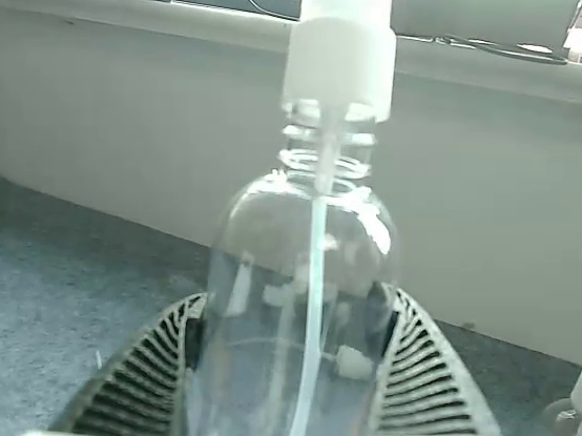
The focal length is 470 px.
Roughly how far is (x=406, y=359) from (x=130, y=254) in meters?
0.49

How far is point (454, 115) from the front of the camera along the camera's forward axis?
437mm

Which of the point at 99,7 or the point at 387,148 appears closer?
the point at 387,148

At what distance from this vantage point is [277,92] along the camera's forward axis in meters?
0.49

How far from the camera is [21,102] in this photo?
2.103ft

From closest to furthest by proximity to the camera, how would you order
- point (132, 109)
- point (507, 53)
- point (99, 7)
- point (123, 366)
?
1. point (123, 366)
2. point (507, 53)
3. point (99, 7)
4. point (132, 109)

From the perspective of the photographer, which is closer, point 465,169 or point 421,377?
point 421,377

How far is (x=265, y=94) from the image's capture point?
1.644ft

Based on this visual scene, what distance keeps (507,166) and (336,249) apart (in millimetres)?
392

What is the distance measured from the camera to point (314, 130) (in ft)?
0.30

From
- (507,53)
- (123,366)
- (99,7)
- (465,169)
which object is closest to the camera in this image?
(123,366)

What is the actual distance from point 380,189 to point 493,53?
0.531ft

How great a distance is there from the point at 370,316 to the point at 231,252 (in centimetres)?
3.3

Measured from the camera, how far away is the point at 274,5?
1.503ft

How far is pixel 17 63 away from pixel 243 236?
0.66 meters

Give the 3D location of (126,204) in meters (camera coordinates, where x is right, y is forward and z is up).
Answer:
(-0.217, 0.623, 0.018)

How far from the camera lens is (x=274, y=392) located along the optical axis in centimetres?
10.4

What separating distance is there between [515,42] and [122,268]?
430 mm

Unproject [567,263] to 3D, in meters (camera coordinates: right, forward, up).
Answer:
(0.254, 0.439, -0.041)

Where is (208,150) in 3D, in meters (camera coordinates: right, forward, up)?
(-0.096, 0.551, 0.079)

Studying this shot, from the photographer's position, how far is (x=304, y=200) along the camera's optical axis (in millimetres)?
93

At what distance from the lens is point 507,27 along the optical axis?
37.5 centimetres

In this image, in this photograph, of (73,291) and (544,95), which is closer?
(544,95)
